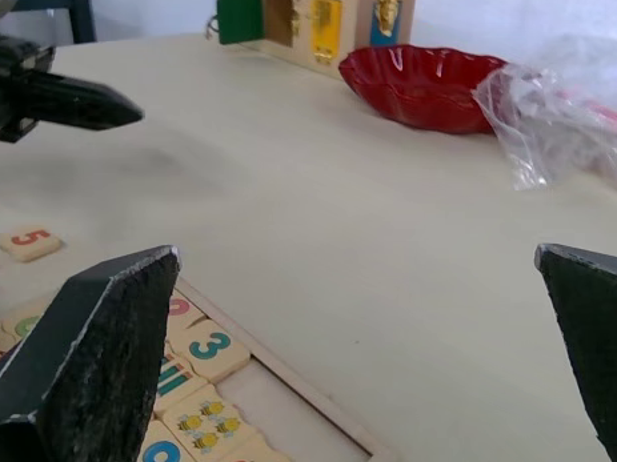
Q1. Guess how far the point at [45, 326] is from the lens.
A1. 2.6 inches.

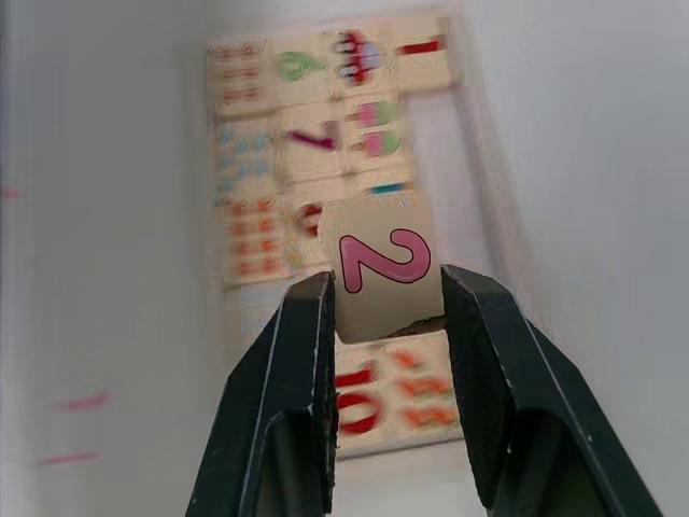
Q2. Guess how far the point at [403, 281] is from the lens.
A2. 3.8 inches.

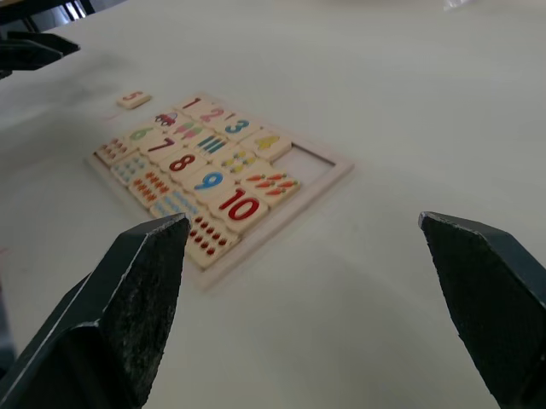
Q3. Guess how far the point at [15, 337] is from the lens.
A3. 7.3 inches.

